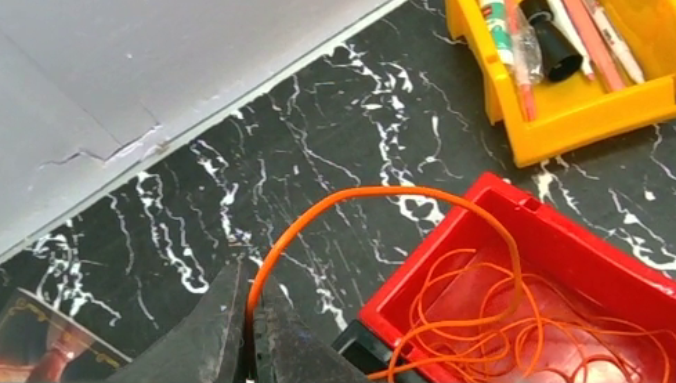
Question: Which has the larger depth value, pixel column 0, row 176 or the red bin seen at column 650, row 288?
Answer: pixel column 0, row 176

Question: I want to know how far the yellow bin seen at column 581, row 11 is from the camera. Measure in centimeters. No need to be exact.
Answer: 49 centimeters

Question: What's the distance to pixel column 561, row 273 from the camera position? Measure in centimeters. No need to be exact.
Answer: 39 centimeters

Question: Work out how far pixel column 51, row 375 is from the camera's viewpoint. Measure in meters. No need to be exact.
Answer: 0.46 meters

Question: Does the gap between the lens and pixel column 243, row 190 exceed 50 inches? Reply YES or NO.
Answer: NO

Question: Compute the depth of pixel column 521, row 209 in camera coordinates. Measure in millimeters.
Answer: 363 millimeters

